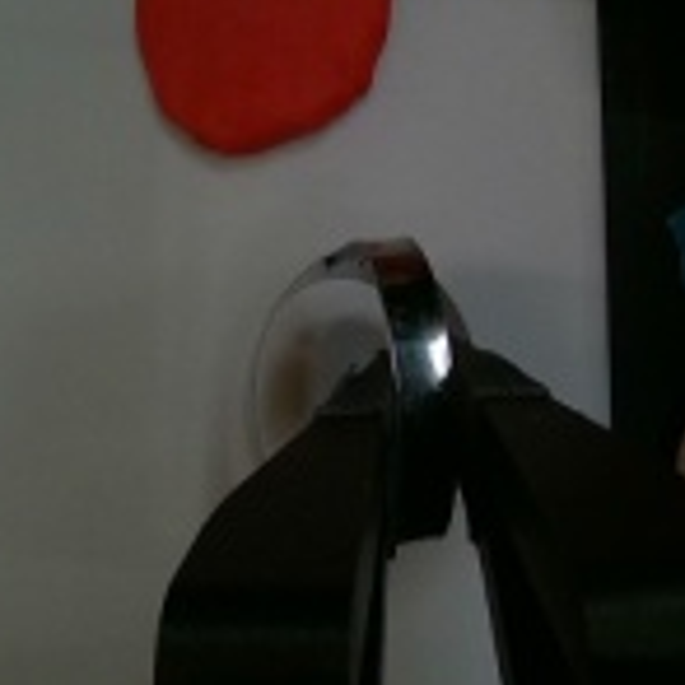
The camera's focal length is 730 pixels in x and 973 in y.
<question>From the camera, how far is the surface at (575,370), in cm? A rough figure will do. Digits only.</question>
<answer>23</answer>
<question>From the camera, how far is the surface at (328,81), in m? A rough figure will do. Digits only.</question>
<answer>0.22</answer>
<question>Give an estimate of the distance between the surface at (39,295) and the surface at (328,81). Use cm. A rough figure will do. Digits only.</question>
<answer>10</answer>
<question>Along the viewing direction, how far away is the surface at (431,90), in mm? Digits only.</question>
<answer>232</answer>
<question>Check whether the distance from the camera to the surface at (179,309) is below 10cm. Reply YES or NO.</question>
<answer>NO</answer>
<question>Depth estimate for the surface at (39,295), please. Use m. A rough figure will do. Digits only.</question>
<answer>0.23</answer>
